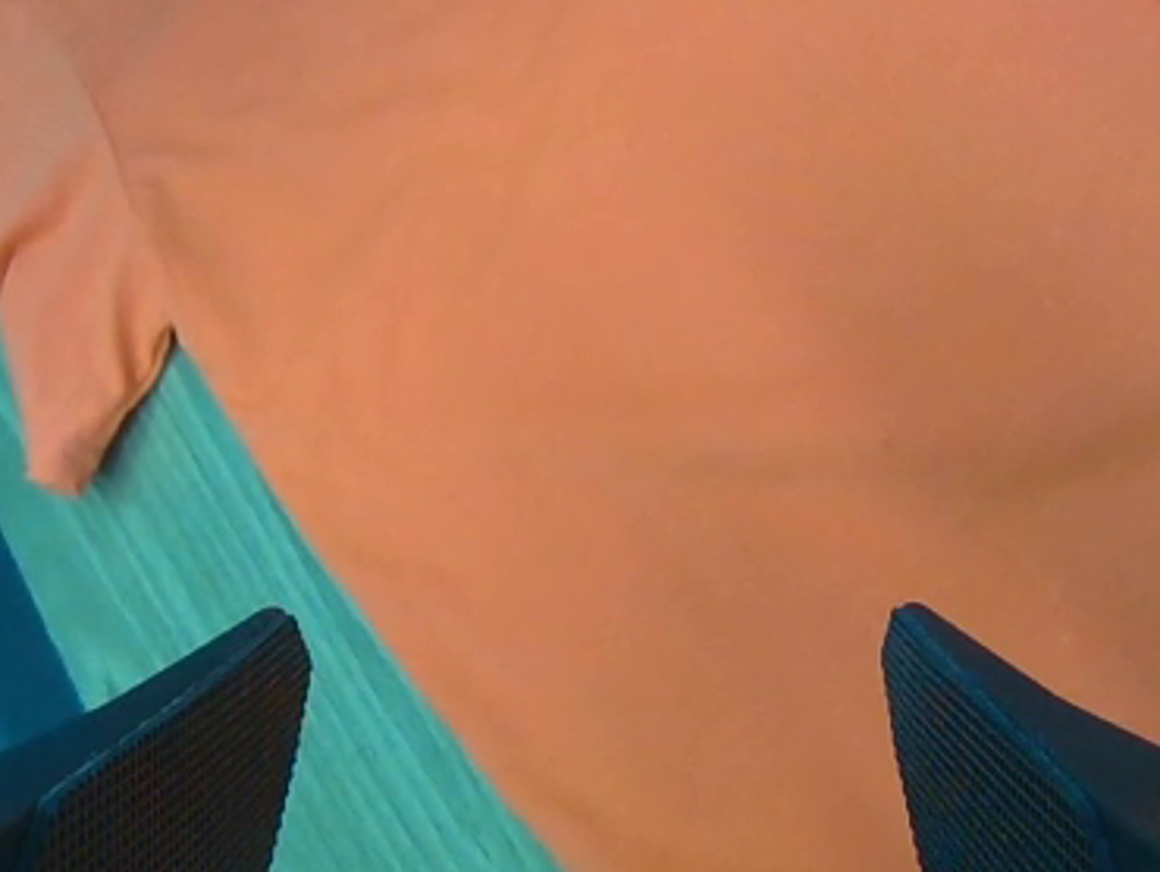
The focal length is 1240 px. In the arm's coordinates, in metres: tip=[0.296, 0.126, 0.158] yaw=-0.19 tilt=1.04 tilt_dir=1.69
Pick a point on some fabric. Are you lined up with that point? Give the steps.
Fabric: at (728, 186)
Where the gripper would land if lowered straight down: (913, 612)
Offset right in the picture ~ -0.042 m
Offset up in the picture ~ 0.103 m
Picture right, in the arm's axes = (cos(yaw), sin(yaw)) = (cos(-0.19), sin(-0.19)) = (0.982, -0.189)
Picture up, in the arm's axes = (-sin(yaw), cos(yaw)) = (0.189, 0.982)
Move = offset right * picture right + offset up * picture up = -0.042 * (0.982, -0.189) + 0.103 * (0.189, 0.982) = (-0.022, 0.109) m
Goal = tip + move = (0.296, 0.126) + (-0.022, 0.109) = (0.274, 0.235) m
Distance to move = sqrt((-0.022)**2 + 0.109**2) = 0.111 m
Lined up (within 0.02 m)? 0.111 >= 0.02, so no
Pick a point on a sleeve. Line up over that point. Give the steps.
Sleeve: at (17, 155)
Where the gripper would land if lowered straight down: (913, 612)
Offset right in the picture ~ -0.321 m
Offset up in the picture ~ 0.162 m
Picture right, in the arm's axes = (cos(yaw), sin(yaw)) = (cos(-0.19), sin(-0.19)) = (0.982, -0.189)
Picture up, in the arm's axes = (-sin(yaw), cos(yaw)) = (0.189, 0.982)
Move = offset right * picture right + offset up * picture up = -0.321 * (0.982, -0.189) + 0.162 * (0.189, 0.982) = (-0.285, 0.220) m
Goal = tip + move = (0.296, 0.126) + (-0.285, 0.220) = (0.011, 0.346) m
Distance to move = sqrt((-0.285)**2 + 0.220**2) = 0.360 m
Already lined up (within 0.02 m)? 0.360 >= 0.02, so no
